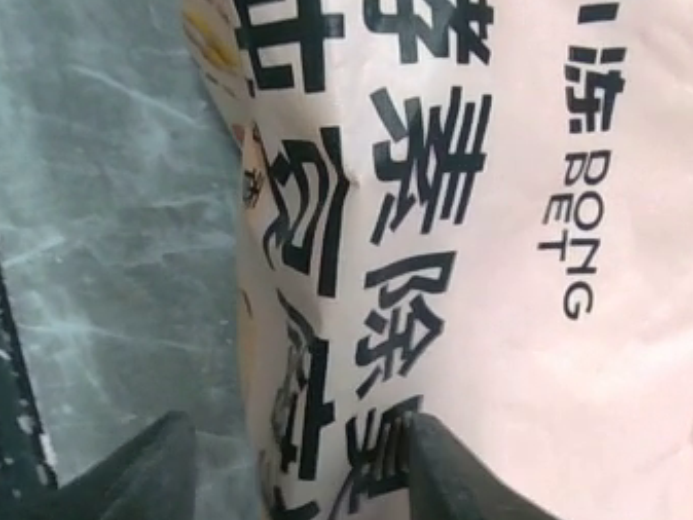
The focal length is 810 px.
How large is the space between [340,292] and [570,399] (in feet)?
0.18

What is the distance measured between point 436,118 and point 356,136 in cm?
1.3

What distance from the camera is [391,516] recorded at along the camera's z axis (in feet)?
0.47

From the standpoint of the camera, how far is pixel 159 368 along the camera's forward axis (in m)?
0.24

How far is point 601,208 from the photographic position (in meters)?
0.15

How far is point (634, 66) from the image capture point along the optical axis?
141mm

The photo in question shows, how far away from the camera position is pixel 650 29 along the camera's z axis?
0.460 ft

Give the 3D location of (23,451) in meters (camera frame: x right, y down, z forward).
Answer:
(-0.094, 0.056, 0.229)

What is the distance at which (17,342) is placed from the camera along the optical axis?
0.23 m

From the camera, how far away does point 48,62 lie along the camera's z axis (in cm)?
22.2

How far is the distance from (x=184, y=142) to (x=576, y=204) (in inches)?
5.14

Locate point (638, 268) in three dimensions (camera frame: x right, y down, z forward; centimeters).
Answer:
(5.5, 0.2, 15.4)

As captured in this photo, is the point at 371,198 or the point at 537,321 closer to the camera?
the point at 371,198

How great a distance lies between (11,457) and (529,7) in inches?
7.34

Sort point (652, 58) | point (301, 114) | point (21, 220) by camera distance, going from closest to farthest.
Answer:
1. point (301, 114)
2. point (652, 58)
3. point (21, 220)

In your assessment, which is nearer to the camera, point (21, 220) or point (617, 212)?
point (617, 212)

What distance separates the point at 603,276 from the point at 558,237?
1.4 centimetres

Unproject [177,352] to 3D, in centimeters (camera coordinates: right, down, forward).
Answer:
(-5.1, 2.8, 24.4)

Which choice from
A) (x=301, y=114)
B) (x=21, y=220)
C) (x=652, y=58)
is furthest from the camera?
(x=21, y=220)

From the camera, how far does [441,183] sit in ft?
0.42

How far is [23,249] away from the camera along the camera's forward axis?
0.23 m

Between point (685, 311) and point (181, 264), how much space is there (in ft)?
0.47
